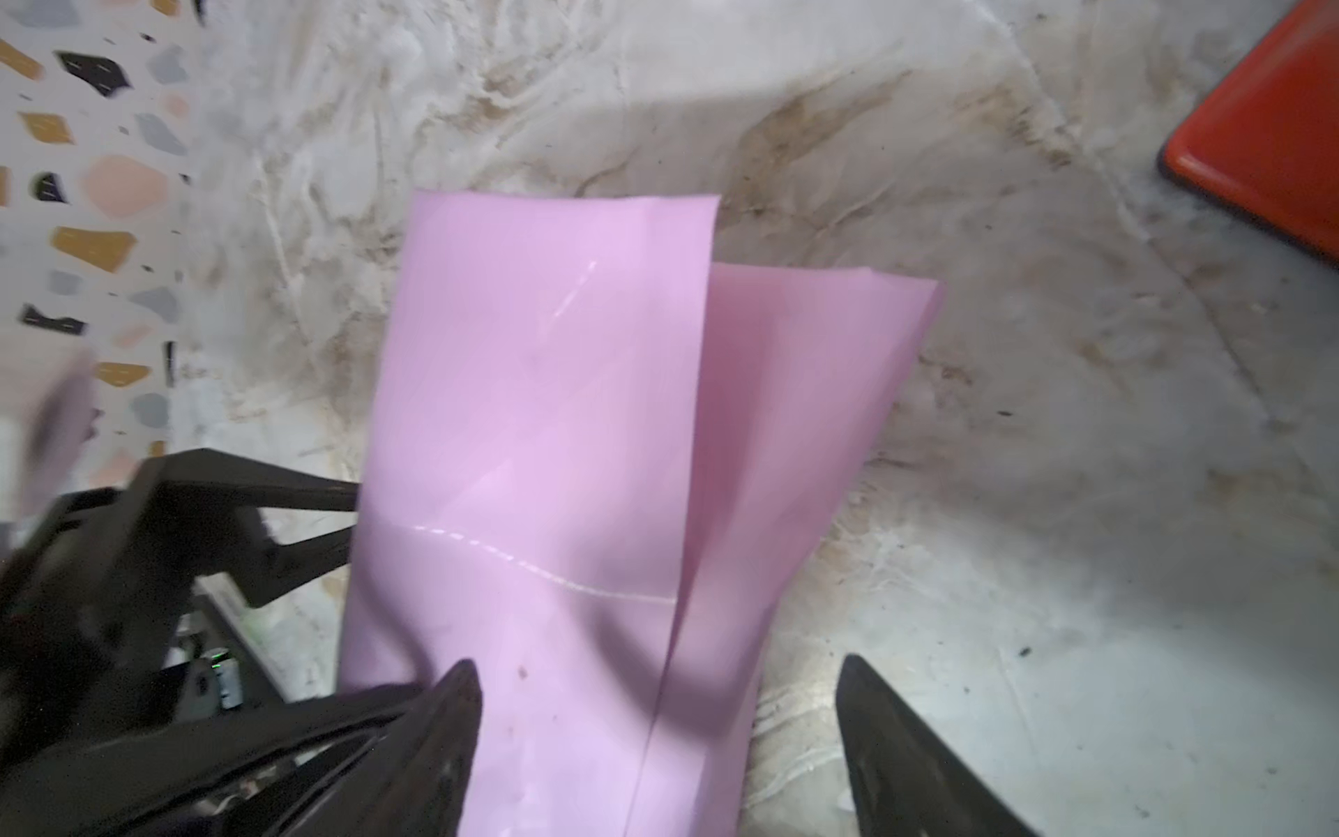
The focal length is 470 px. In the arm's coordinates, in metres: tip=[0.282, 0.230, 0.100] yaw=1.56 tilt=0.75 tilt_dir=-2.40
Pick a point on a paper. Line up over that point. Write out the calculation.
Paper: at (630, 408)
Spot straight below the gripper: (670, 669)
Offset right in the picture ≈ -0.006 m
Offset up in the picture ≈ 0.052 m
Picture right, in the arm's axes = (cos(yaw), sin(yaw)) = (cos(1.56), sin(1.56)) = (0.011, 1.000)
Picture up, in the arm's axes = (-sin(yaw), cos(yaw)) = (-1.000, 0.011)
Move = offset right × picture right + offset up × picture up = -0.006 × (0.011, 1.000) + 0.052 × (-1.000, 0.011) = (-0.052, -0.005) m
New position = tip + move = (0.282, 0.230) + (-0.052, -0.005) = (0.230, 0.225) m
Distance to move = √((-0.052)² + (-0.005)²) = 0.052 m
Already lined up (within 0.02 m)? 0.052 ≥ 0.02, so no
